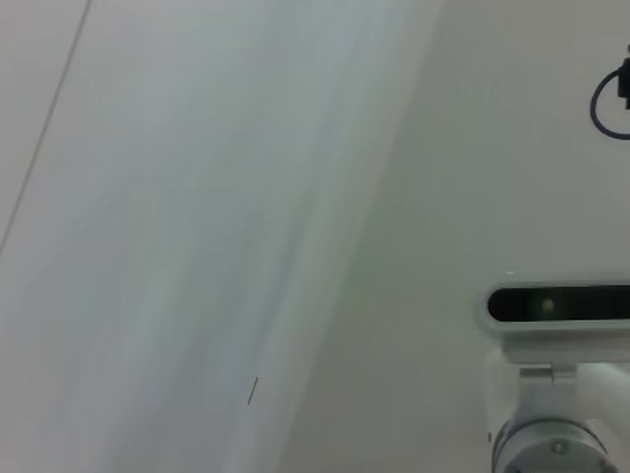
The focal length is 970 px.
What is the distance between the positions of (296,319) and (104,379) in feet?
1.908

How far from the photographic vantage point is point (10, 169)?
0.629 meters

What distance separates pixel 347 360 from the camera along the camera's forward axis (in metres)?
1.668

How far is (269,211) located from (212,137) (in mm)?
242

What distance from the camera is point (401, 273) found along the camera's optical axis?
167.3 cm

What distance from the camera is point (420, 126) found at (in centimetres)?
168.8

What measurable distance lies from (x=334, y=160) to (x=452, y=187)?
406 millimetres

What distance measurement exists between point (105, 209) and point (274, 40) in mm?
299

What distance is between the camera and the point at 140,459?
40.06 inches

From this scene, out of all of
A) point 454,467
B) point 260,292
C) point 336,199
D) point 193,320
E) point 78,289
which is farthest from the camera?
point 454,467

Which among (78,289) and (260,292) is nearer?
(78,289)

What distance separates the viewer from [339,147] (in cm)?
133.4

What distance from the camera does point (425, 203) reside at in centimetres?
167.9

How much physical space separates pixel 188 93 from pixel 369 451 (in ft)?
3.207

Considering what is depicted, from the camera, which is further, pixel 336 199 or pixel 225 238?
pixel 336 199

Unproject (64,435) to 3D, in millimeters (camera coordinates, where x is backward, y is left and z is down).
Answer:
(-830, 215, 171)

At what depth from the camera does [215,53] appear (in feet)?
2.805

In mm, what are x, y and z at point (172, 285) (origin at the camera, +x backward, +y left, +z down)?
(-939, 138, 48)

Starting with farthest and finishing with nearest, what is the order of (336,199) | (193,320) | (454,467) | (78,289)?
1. (454,467)
2. (336,199)
3. (193,320)
4. (78,289)

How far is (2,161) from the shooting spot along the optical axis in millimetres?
619

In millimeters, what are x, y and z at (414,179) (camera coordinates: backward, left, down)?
(-1683, -172, -99)

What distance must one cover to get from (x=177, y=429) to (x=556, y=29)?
0.996 m

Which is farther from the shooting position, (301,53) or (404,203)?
(404,203)
